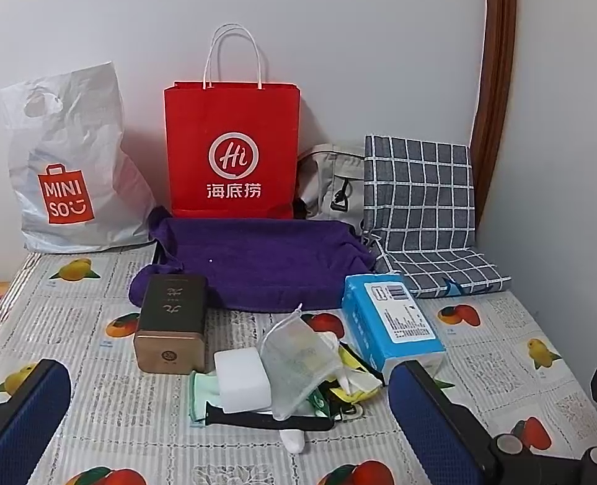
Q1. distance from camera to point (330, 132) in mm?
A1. 783mm

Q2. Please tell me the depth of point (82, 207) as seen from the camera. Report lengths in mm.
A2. 529mm

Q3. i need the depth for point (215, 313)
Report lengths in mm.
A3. 521mm

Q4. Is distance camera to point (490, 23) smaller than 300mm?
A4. No

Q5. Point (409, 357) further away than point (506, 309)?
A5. No

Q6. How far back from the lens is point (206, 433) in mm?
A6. 353mm

